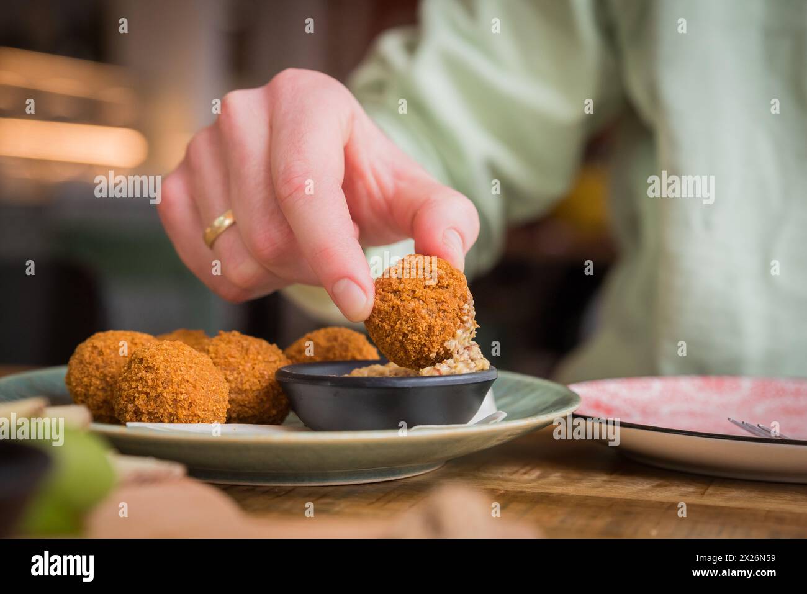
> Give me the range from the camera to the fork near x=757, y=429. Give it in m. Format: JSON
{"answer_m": 0.458}
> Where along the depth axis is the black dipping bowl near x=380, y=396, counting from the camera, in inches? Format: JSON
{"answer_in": 15.8}
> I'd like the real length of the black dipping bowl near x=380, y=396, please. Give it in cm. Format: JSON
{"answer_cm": 6.6}
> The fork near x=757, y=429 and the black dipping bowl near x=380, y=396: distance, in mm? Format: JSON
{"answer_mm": 153}
